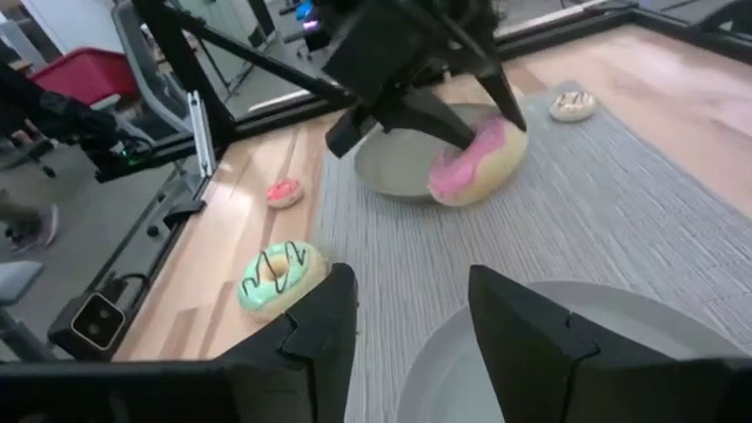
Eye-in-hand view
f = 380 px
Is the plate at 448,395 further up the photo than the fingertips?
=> no
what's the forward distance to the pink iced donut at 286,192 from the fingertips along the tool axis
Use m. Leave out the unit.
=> 0.362
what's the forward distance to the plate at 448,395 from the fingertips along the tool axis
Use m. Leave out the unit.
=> 0.088
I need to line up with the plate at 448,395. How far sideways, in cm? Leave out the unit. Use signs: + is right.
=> 3.4
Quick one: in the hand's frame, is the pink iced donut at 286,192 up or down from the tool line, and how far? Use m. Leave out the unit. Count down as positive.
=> 0.087
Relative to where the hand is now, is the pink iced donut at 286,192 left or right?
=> left
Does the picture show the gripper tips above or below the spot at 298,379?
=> above
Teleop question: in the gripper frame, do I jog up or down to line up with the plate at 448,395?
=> down
